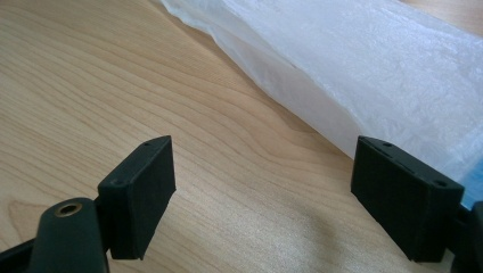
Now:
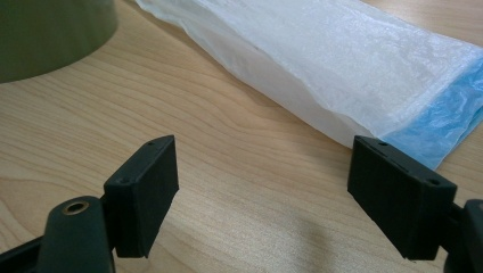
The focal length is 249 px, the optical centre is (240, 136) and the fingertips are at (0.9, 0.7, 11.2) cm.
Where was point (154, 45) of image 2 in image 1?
[179, 54]
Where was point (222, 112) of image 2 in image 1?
[252, 136]
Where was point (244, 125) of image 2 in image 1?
[276, 154]
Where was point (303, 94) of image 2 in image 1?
[346, 124]
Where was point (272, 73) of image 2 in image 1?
[309, 92]
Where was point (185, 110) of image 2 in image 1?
[210, 132]
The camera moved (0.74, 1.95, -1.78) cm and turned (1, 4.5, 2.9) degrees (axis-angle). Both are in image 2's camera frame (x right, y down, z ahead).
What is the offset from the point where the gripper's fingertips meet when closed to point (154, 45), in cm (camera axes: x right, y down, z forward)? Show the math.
Match in image 1: (179, 54)
Lens distortion: small
Without the rotation = (179, 54) rotated by (-1, -4.5, -2.9) degrees = (154, 61)
Shift in y = 61 - 45 = 16 px
Pixels from centre = 61 - 136 = -75 px
Depth = (focal length * move down - pixels from centre * move ahead) / shift = (249 * 1.95 - (-75) * (-1.78)) / 16 = (485.55 - 133.5) / 16 = 352.05 / 16 = 22.0 cm
Right of the camera = (x - centre x) * depth / focal length = (154 - 240) * 22.0 / 249 = -7.6 cm
Down from the camera = (y - centre y) * depth / focal length = (45 - 136) * 22.0 / 249 = -8.0 cm
From the fingertips = (right, down, depth) - fingertips = (-7.6, -8.0, 22.0) - (0.9, 0.7, 11.2) = (-8.5, -8.7, 10.8) cm
Between the fingers? no
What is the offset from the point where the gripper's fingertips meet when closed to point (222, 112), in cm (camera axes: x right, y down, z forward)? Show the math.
Match in image 1: (252, 136)
Lens distortion: small
Without the rotation = (252, 136) rotated by (-1, -4.5, -2.9) degrees = (233, 140)
Shift in y = 140 - 112 = 28 px
Pixels from centre = 140 - 136 = 4 px
Depth = (focal length * move down - pixels from centre * move ahead) / shift = (249 * 1.95 - 4 * (-1.78)) / 28 = (485.55 - (-7.12)) / 28 = 492.67 / 28 = 17.6 cm
Right of the camera = (x - centre x) * depth / focal length = (222 - 240) * 17.6 / 249 = -1.3 cm
Down from the camera = (y - centre y) * depth / focal length = (112 - 136) * 17.6 / 249 = -1.7 cm
From the fingertips = (right, down, depth) - fingertips = (-1.3, -1.7, 17.6) - (0.9, 0.7, 11.2) = (-2.2, -2.4, 6.4) cm
Between the fingers? no
